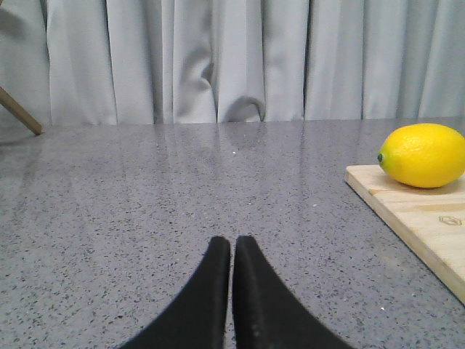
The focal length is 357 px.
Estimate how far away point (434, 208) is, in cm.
32.5
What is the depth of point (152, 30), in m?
0.689
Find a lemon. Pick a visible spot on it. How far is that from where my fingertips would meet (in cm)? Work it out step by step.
Where the fingertips would meet: pixel (231, 262), depth: about 11.6 cm
Lemon: pixel (422, 156), depth: about 33.6 cm
Ahead = object depth - fingertip depth = 33.6 - 11.6 = 22.0 cm
Right of the fingertips: about 17.7 cm
Down from the fingertips: about -3.7 cm
Total distance = sqrt(ahead^2 + right^2 + down^2) = sqrt(22.0^2 + 17.7^2 + (-3.7)^2) = 28.5 cm
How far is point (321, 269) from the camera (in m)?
0.274
